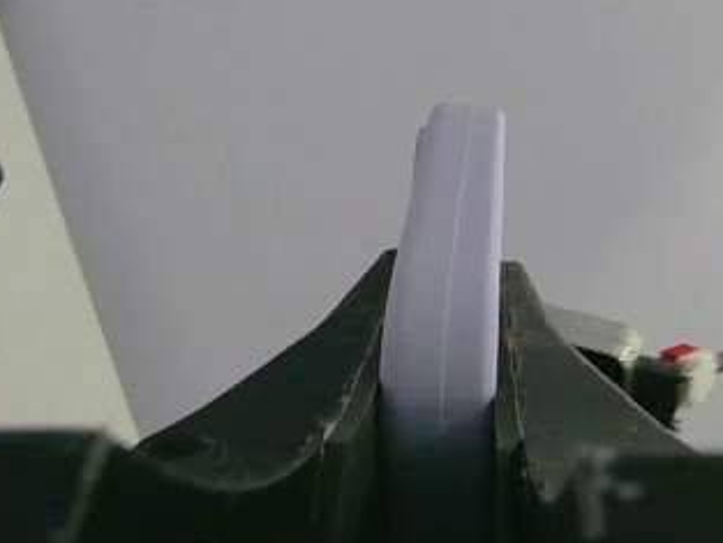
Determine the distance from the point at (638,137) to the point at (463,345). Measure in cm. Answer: Looks like 80.7 centimetres.
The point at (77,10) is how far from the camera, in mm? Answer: Depth: 895 millimetres.
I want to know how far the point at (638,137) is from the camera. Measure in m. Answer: It's roughly 0.851 metres from the lens.
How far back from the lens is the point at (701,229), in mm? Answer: I'd estimate 848 millimetres.
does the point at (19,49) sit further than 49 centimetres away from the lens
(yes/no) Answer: Yes
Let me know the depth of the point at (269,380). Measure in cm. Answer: 9.7 centimetres from the camera.
